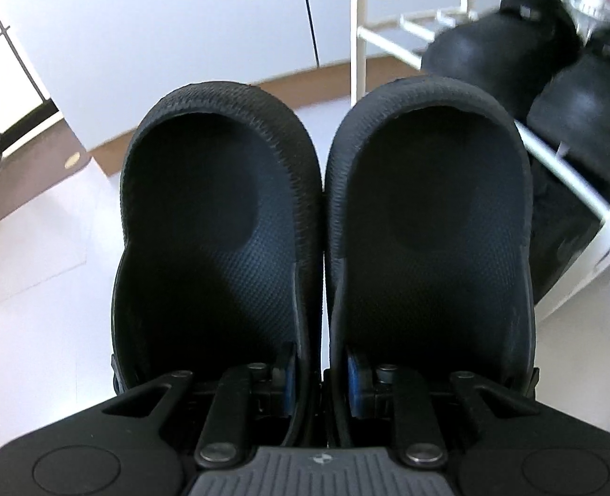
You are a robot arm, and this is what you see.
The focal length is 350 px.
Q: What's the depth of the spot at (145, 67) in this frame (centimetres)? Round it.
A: I'd estimate 45 centimetres.
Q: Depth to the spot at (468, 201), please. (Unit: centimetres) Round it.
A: Depth: 11 centimetres.
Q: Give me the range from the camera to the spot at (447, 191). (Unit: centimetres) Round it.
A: The depth is 11 centimetres.
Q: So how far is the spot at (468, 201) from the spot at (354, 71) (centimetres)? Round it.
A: Straight line: 38 centimetres.
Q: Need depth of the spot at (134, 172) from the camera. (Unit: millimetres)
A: The spot at (134, 172) sits about 107 millimetres away.
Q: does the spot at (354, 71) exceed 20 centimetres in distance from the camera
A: Yep
